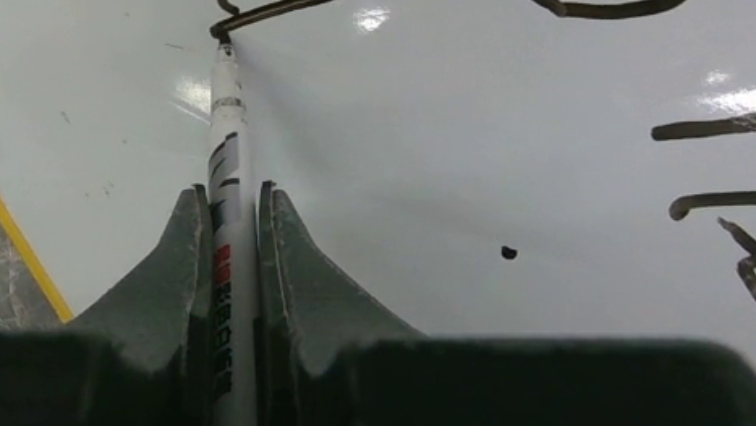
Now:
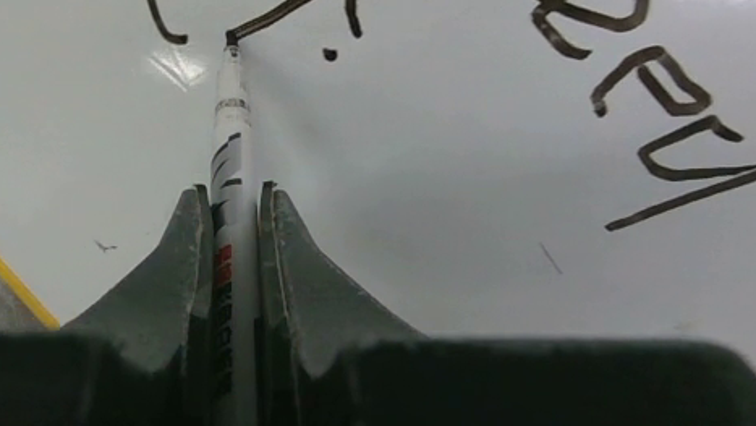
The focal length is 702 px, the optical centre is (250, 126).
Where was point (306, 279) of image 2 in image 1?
on the gripper
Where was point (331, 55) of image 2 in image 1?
[506, 247]
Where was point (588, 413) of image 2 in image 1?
on the gripper
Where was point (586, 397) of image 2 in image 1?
on the gripper
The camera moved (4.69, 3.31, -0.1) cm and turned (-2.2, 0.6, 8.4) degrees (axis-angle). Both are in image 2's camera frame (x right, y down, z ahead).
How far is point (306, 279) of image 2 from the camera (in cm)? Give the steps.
Match in image 1: it moves with the camera, so can't triangulate
Depth by eye ≈ 9.3 cm
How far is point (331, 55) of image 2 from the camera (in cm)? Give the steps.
Match in image 1: (506, 247)
Lens distortion: small
With the camera's turn undone = (506, 247) rotated by (2.2, -0.6, -8.4) degrees = (509, 181)
Parallax in x = 509 - 331 = 178 px
Pixels from centre = 509 - 250 = 259 px
Depth = (focal length * move right - pixels from centre * move ahead) / parallax = (702 * 4.69 - 259 * (-0.1)) / 178 = (3292.38 - (-25.9)) / 178 = 3318.28 / 178 = 18.6 cm
